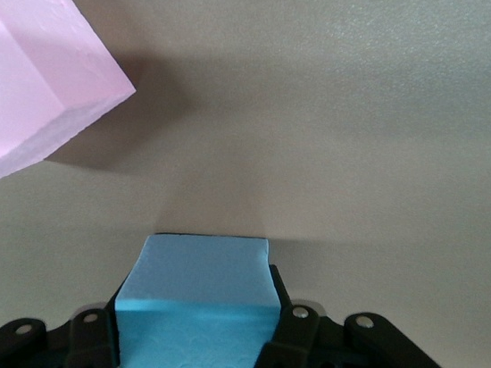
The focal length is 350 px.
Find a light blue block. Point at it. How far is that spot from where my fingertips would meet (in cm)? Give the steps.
Where the fingertips would meet: at (204, 280), depth ~ 16.4 cm
Light blue block: at (198, 305), depth ~ 11.6 cm
Forward = object depth - fingertip depth = 11.6 - 16.4 = -4.8 cm
Right of the fingertips ~ 0.1 cm
Down from the fingertips ~ -0.9 cm
Straight-line distance = sqrt(forward**2 + right**2 + down**2) = sqrt((-4.8)**2 + 0.1**2 + (-0.9)**2) = 4.9 cm
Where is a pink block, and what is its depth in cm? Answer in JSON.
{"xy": [29, 75], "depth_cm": 9.5}
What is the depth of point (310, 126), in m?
0.152
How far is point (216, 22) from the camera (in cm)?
14.4
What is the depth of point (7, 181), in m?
0.172
